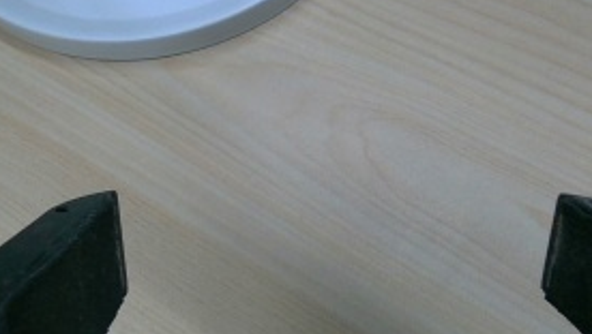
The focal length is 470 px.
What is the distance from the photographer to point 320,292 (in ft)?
0.528

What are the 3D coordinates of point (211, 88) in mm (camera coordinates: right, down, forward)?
(-35, -32, 193)

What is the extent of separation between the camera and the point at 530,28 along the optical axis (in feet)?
0.653

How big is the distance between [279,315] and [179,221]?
51 millimetres

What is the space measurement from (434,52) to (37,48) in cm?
17.1

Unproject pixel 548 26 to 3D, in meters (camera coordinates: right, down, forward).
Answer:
(0.107, -0.059, 0.199)

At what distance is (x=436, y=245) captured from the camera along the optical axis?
0.166 metres

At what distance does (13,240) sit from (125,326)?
0.099m

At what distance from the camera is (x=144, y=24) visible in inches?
7.60

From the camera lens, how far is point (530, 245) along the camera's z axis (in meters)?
0.165

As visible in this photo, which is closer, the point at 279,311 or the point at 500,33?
the point at 279,311

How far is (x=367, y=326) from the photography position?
0.513 ft

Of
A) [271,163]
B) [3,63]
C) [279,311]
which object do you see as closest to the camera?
[279,311]

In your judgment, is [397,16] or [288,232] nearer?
[288,232]

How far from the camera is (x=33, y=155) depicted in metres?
0.184

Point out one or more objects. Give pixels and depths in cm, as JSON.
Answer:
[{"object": "table", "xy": [397, 140], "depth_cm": 18.2}]

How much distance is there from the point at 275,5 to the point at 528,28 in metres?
0.108

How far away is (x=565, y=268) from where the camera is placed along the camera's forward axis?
8.9 centimetres
